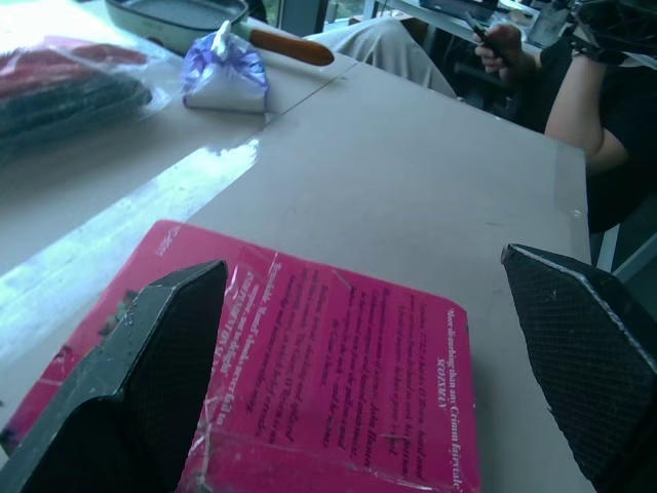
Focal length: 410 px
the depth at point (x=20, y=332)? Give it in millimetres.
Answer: 203 mm
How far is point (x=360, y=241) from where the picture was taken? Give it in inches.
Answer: 12.7 in
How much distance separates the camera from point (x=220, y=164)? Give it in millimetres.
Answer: 355 mm
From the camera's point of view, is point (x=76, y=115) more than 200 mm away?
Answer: Yep
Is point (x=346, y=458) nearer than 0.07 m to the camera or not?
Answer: Nope
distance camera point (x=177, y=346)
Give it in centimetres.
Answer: 7.0 cm
